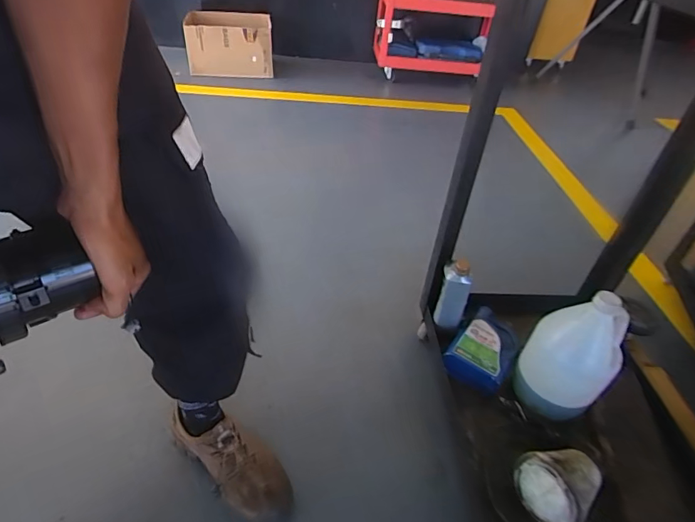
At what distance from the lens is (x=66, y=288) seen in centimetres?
39.1

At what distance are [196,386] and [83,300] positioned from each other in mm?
230

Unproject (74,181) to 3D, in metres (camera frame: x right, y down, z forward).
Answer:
(-0.235, -0.069, 0.371)

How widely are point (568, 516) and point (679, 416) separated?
455 mm

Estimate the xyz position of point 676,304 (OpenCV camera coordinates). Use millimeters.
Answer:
(1050, 139, 1371)

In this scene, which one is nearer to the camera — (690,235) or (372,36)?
(690,235)

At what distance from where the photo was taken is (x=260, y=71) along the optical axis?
2.29 metres

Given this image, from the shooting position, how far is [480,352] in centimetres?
95.6

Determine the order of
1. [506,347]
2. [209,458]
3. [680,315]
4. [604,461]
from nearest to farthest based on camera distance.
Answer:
[209,458] → [604,461] → [506,347] → [680,315]

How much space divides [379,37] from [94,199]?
2.29m

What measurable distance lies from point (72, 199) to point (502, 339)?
92.2 cm

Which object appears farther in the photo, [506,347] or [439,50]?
[439,50]

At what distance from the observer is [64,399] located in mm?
825

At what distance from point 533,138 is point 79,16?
7.220 feet

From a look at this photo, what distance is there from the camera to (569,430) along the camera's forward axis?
3.040ft

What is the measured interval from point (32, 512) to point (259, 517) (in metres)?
0.38

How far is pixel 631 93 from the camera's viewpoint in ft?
7.63

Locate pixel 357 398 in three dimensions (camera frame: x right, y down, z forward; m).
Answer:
(0.023, 0.320, 0.999)

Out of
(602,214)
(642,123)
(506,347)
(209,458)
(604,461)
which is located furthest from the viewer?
(642,123)

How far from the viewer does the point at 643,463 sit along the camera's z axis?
0.88 m

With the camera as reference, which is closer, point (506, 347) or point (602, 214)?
point (506, 347)

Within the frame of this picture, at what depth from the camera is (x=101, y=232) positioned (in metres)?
0.39

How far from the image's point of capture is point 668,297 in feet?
4.74
